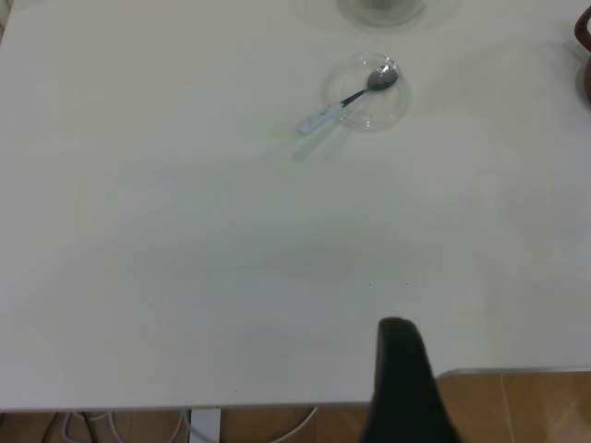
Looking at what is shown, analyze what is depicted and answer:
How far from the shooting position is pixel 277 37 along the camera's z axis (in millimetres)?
605

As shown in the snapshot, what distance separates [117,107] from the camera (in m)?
0.57

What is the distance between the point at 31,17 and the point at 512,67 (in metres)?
0.51

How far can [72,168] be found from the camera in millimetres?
538

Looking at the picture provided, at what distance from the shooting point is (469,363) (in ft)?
1.51

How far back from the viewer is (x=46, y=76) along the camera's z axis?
58.5 centimetres

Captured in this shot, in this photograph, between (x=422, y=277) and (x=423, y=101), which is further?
(x=423, y=101)

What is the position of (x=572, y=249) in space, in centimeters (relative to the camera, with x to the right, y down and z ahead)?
(23.6, 1.9, 49.9)

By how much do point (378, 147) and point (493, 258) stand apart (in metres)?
0.15

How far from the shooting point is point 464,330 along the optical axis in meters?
0.47

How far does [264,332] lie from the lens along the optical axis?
470 millimetres

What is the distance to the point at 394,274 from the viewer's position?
19.33 inches

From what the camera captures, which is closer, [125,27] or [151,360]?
[151,360]

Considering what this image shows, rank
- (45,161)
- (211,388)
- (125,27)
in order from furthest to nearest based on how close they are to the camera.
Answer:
1. (125,27)
2. (45,161)
3. (211,388)

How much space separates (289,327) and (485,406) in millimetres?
983

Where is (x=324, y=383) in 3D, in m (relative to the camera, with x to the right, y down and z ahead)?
(0.018, 0.124, 0.453)

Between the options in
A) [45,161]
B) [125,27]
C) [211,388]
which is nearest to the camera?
[211,388]

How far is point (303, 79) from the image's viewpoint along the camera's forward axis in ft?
1.91

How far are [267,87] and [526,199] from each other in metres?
0.27

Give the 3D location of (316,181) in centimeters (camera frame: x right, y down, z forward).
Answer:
(1.4, -4.4, 53.1)

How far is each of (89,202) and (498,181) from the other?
378 mm

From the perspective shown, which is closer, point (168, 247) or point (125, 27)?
point (168, 247)

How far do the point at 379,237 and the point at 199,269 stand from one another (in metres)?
0.16
